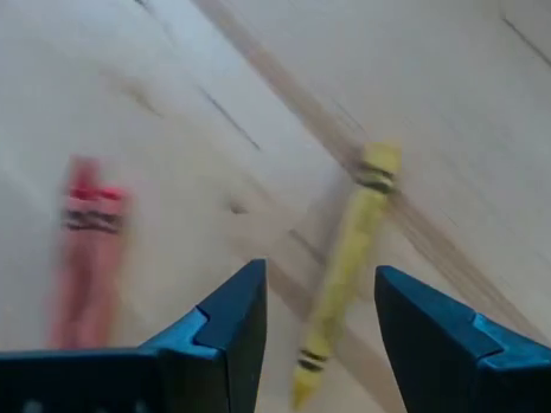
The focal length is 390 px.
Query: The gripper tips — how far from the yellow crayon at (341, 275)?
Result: about 1.4 centimeters
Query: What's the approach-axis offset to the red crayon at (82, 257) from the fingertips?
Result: about 2.5 centimeters
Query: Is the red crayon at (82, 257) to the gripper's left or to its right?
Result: left
